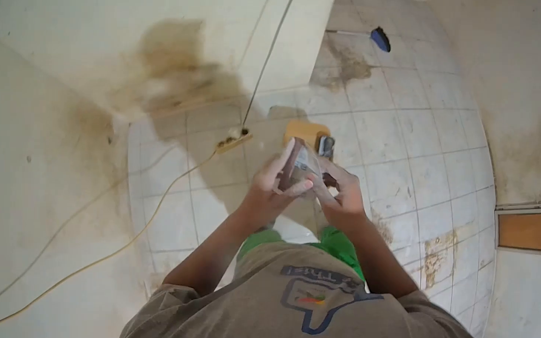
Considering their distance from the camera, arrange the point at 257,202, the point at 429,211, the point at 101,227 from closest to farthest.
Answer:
the point at 257,202 < the point at 101,227 < the point at 429,211

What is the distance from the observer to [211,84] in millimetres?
1288

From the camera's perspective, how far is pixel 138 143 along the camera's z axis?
1.443 m

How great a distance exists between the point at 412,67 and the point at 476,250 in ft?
5.709

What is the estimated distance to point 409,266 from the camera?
4.394ft

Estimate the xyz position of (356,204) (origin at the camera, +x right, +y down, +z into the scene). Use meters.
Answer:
(0.140, 0.058, 0.349)

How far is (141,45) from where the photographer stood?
873 mm

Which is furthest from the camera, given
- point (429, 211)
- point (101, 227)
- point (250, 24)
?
point (429, 211)

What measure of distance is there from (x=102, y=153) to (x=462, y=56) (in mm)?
3299

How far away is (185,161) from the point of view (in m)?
1.438

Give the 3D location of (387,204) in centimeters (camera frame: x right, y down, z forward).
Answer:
(80.2, 23.8, 139.8)

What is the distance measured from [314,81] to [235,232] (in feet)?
4.736

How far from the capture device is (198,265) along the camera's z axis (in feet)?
1.284

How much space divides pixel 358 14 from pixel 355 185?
78.13 inches

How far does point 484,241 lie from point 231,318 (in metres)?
2.332

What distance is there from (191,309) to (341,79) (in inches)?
65.47

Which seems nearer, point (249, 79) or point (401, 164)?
point (249, 79)

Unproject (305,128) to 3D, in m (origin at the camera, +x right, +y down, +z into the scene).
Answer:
(0.185, -0.211, 1.175)

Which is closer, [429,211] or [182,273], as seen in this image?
[182,273]

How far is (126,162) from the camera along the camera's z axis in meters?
1.398

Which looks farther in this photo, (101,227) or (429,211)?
(429,211)

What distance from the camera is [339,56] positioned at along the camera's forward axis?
1560 millimetres

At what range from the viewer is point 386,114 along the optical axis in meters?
1.469
